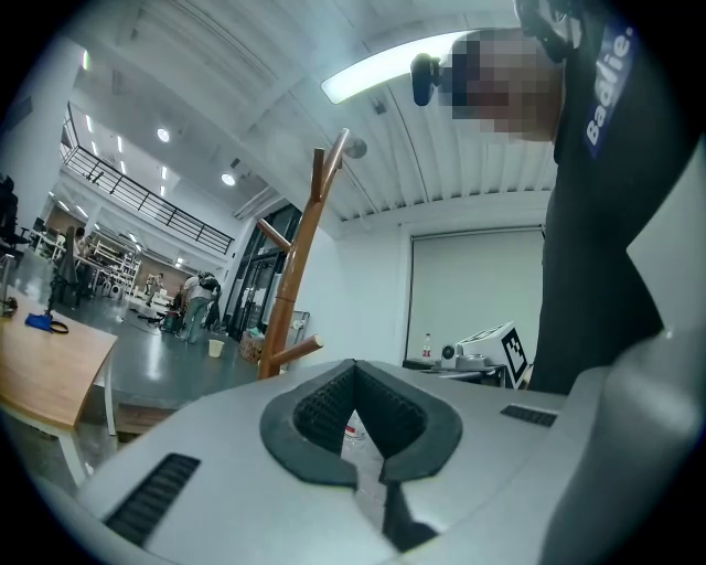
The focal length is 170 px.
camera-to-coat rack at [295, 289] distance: 0.8 ft
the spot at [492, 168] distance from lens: 4.1 ft
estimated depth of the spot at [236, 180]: 14.9 ft
